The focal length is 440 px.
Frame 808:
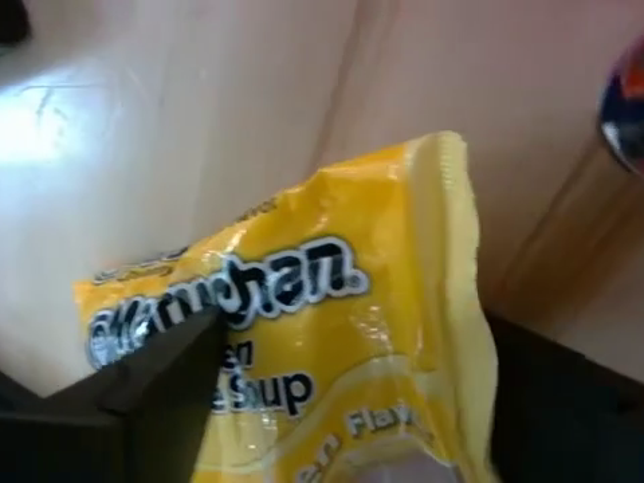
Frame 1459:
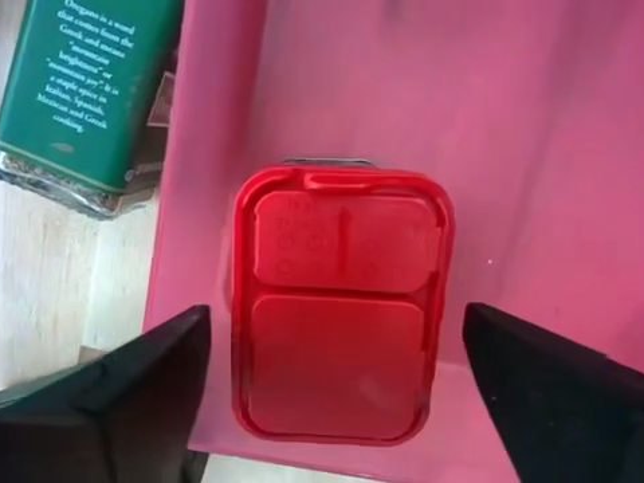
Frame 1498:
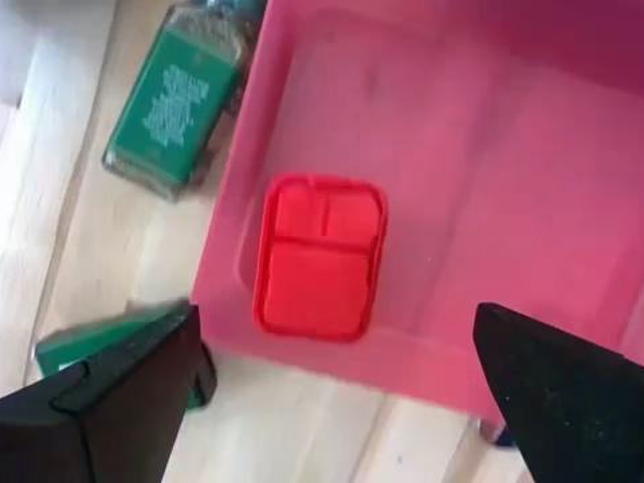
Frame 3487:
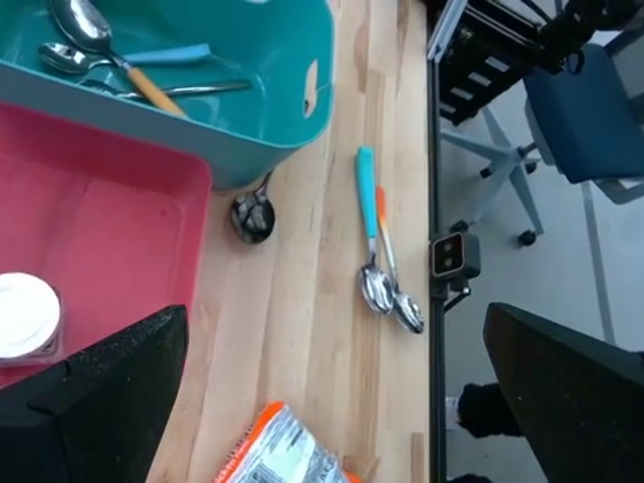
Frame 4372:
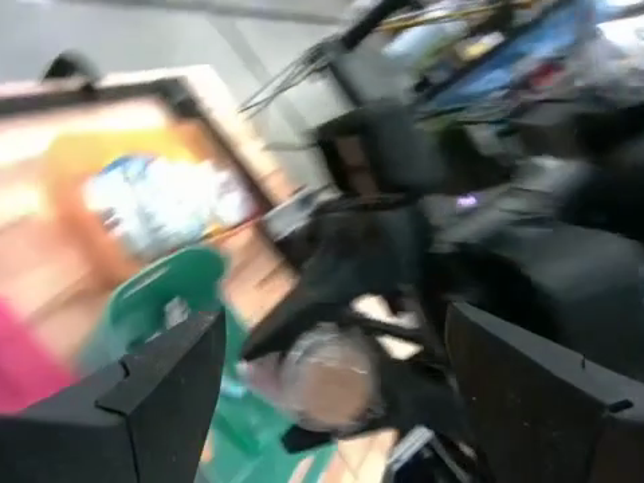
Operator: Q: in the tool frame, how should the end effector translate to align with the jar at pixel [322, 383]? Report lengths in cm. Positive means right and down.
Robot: -0.2, 4.6
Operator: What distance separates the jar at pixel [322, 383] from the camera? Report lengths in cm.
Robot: 15.9
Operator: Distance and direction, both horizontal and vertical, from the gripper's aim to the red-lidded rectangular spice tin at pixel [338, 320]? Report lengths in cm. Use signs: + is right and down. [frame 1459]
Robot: -0.1, -0.7
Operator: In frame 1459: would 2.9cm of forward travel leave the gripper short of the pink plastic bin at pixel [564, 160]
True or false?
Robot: true
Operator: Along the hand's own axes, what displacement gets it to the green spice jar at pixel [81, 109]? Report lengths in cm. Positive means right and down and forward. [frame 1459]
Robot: -7.3, -5.0, 3.5
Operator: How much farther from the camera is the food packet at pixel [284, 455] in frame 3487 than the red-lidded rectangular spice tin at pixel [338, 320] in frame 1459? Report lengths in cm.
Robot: 23.6
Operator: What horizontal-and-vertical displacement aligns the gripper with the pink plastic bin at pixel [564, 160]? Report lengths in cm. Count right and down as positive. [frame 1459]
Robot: 9.3, -2.9
